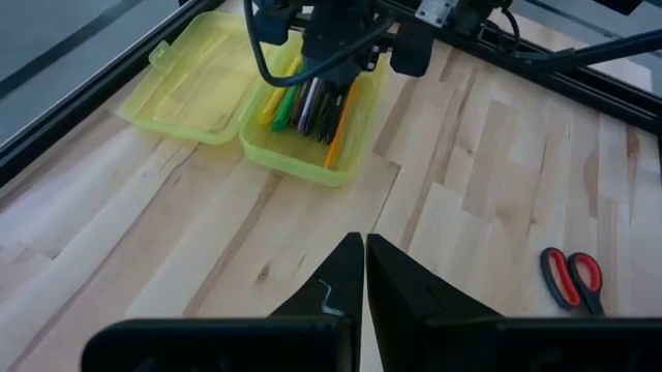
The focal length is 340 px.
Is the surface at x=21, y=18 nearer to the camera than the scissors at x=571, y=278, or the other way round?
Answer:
scissors at x=571, y=278
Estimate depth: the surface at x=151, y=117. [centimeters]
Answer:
40.5
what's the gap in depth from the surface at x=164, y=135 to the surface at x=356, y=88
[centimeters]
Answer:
8.2
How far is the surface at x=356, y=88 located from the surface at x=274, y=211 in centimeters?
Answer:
22.1
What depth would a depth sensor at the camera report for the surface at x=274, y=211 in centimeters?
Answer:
37.2
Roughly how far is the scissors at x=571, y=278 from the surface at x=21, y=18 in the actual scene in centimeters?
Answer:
225.9
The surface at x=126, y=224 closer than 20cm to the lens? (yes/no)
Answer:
No
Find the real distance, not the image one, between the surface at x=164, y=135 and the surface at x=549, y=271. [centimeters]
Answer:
47.5
